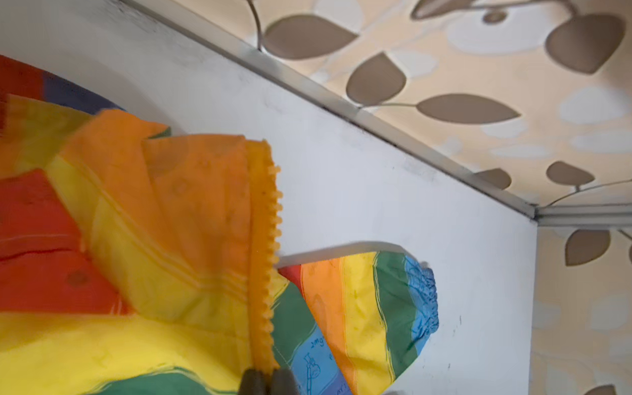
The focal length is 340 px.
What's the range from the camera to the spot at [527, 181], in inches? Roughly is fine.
25 in.
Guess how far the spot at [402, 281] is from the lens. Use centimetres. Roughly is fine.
47 cm.
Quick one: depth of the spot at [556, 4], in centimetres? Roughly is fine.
29 cm.
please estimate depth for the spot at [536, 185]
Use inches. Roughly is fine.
26 in.
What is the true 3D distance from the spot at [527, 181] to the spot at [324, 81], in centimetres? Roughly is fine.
42 cm.
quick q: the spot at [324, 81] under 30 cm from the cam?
No.
